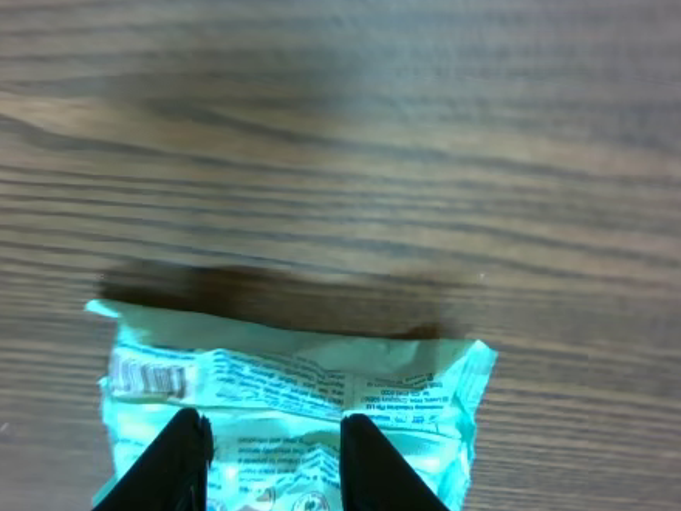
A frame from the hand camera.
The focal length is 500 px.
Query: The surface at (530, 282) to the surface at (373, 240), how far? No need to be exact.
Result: My estimate is 0.06 m.
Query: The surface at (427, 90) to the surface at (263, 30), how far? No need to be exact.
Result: My estimate is 0.05 m.
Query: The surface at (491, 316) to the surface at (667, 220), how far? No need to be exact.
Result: My estimate is 0.06 m.
